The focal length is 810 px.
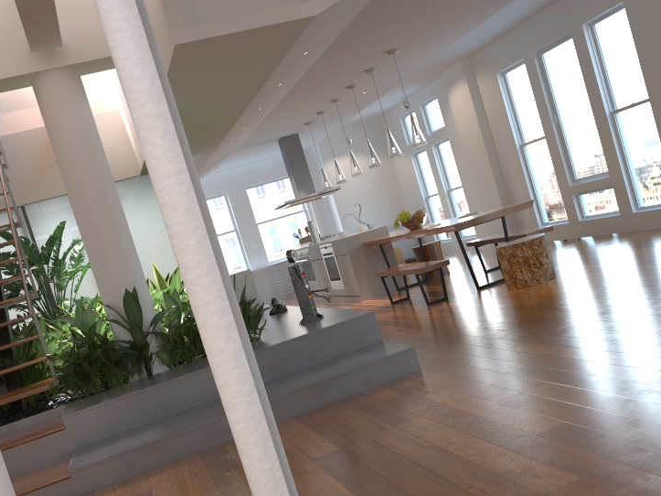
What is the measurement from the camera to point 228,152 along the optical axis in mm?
11585

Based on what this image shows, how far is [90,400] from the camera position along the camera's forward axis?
539cm

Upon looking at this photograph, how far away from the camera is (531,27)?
9675mm

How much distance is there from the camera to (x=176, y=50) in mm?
4939

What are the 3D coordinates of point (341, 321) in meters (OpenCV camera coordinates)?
(0.08, 0.50, 5.50)

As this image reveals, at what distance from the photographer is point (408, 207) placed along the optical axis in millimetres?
15045

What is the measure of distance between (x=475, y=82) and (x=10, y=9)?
23.2 ft

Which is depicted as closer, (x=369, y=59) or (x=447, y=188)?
(x=369, y=59)

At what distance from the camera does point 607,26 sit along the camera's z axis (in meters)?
8.54

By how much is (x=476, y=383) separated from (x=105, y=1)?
9.59 feet

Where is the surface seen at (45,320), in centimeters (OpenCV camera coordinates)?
(-244, 63, 711)

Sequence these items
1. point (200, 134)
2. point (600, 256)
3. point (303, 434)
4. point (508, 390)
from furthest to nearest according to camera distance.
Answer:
point (200, 134) > point (600, 256) > point (303, 434) > point (508, 390)

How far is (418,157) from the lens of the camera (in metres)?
14.2

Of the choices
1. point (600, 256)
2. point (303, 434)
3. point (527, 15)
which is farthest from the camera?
point (527, 15)

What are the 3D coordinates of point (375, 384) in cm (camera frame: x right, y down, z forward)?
(27, 83, 491)

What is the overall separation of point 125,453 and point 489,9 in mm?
5246

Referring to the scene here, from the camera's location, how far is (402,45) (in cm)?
808

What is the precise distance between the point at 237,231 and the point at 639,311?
426 inches

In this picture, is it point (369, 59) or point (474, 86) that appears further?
point (474, 86)

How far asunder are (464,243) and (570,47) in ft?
15.0

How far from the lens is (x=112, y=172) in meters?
9.94

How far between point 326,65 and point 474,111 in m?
3.91

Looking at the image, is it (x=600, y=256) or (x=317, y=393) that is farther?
(x=600, y=256)
